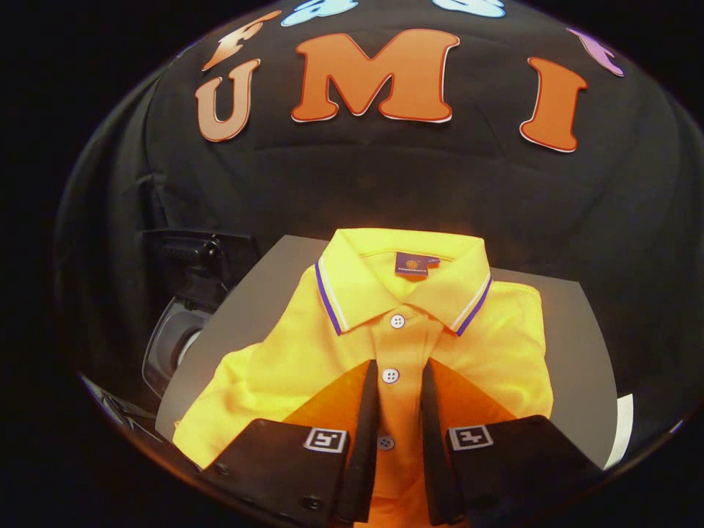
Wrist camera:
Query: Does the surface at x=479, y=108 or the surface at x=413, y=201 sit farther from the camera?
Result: surface at x=413, y=201
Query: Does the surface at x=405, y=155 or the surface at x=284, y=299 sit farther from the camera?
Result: surface at x=405, y=155
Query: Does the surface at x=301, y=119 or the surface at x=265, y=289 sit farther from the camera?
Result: surface at x=301, y=119
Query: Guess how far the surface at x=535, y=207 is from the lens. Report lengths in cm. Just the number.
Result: 51.7
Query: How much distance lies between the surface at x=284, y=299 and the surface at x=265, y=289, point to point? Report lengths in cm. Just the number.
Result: 2.7
